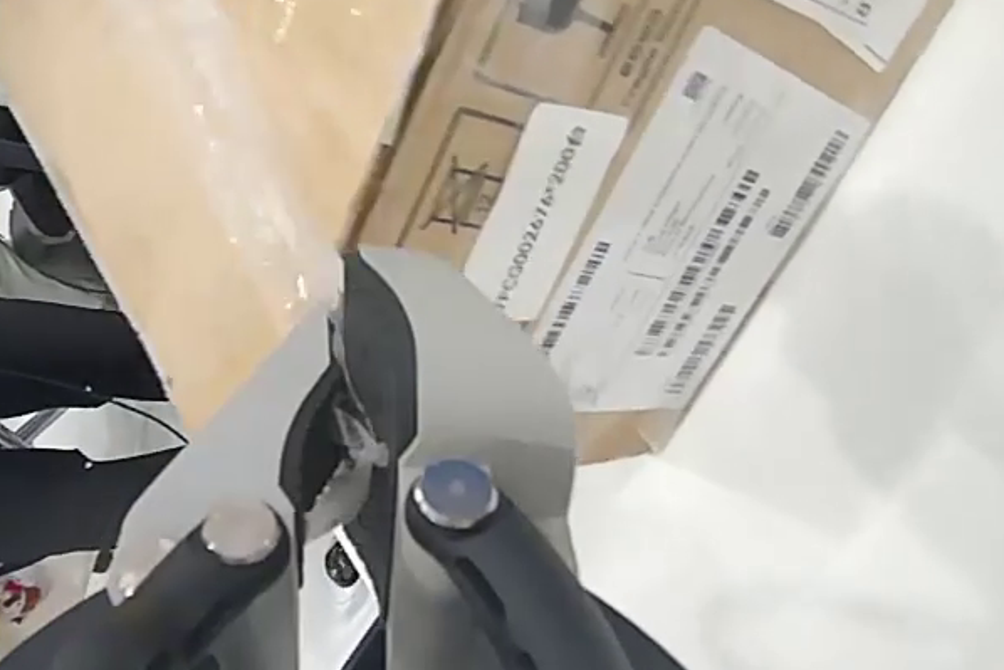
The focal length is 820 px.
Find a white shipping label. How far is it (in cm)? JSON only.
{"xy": [566, 150], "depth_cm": 17.1}
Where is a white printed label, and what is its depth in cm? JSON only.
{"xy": [744, 150], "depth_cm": 20.5}
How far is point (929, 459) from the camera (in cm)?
21.9
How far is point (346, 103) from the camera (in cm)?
15.5
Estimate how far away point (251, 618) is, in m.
0.08
